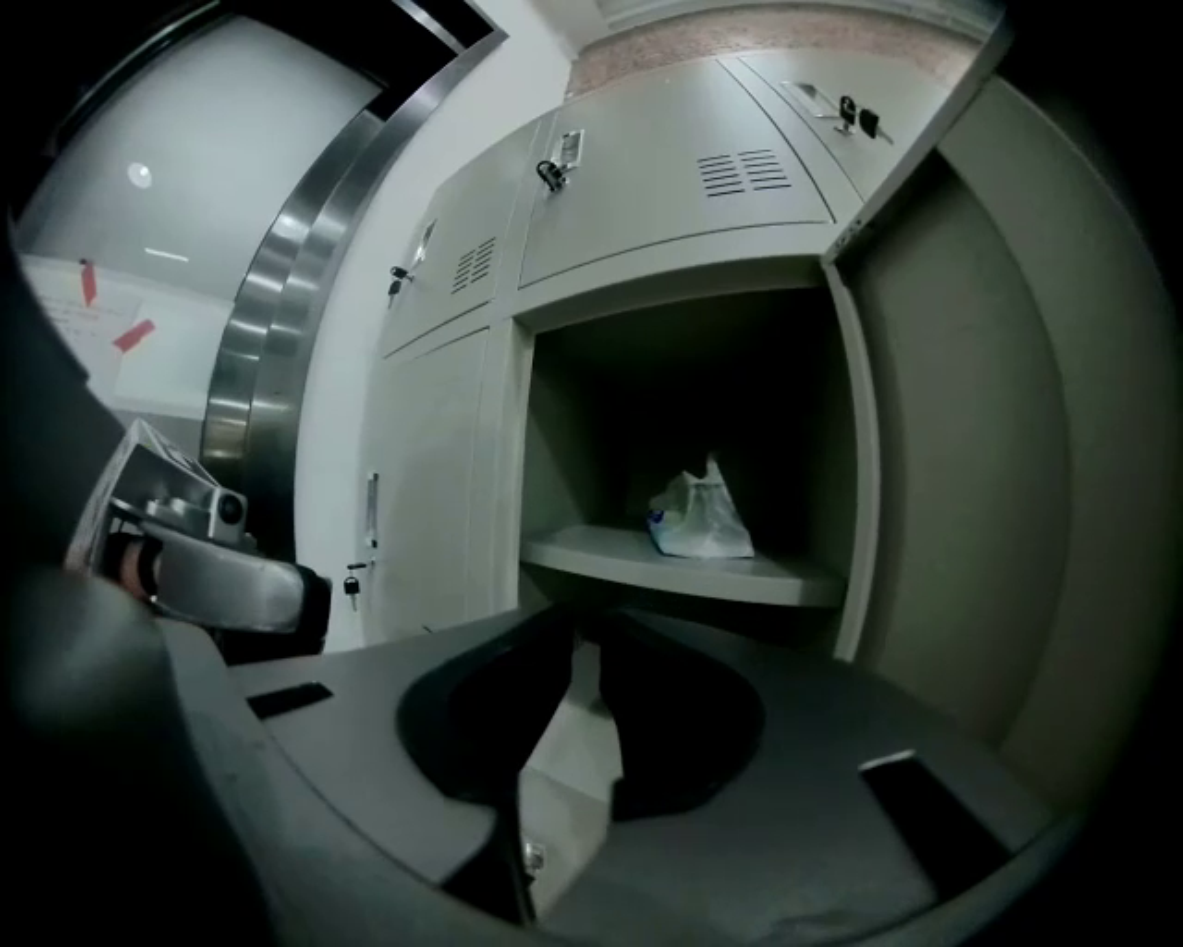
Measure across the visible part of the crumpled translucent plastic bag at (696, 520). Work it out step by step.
Real span ≈ 8.1 cm
Endpoints: (653, 540), (732, 504)
Span in the image = sqrt((732 - 653)^2 + (540 - 504)^2) = 87 px
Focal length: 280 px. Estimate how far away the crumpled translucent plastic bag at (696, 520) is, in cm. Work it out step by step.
Depth = focal length * real span / span in the image = 280 * 8.1 / 87 = 26.1 cm
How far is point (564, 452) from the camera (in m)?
0.364
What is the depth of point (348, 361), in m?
0.371
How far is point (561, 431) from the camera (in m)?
0.353
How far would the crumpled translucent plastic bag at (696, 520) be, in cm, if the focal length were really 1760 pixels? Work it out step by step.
Depth = focal length * real span / span in the image = 1760 * 8.1 / 87 = 163.9 cm
